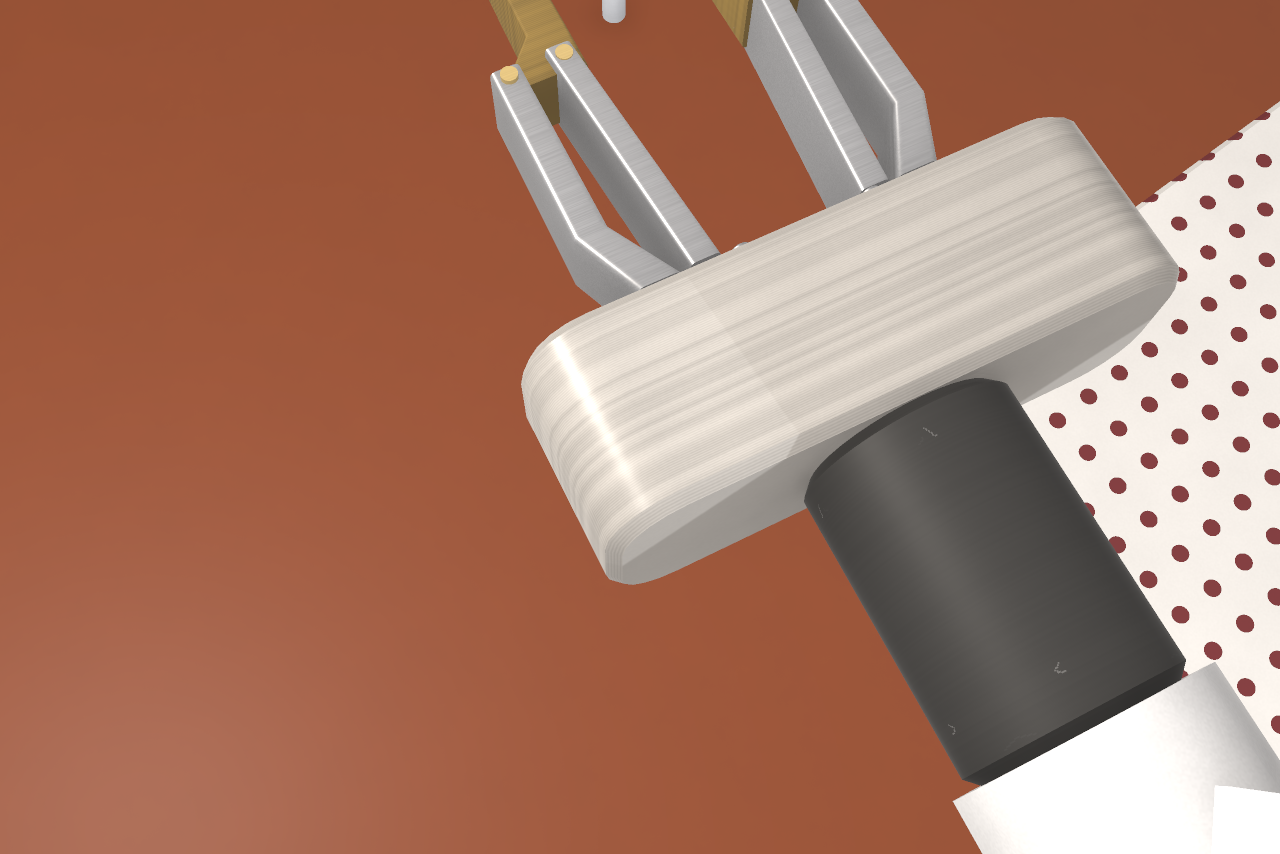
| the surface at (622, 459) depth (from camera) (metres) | 0.283 |
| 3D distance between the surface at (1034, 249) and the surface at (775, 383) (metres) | 0.068 |
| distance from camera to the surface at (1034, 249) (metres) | 0.301 |
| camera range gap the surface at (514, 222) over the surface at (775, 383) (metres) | 1.246 |
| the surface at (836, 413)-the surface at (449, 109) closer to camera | surface at (836, 413) |
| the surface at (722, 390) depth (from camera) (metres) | 0.287 |
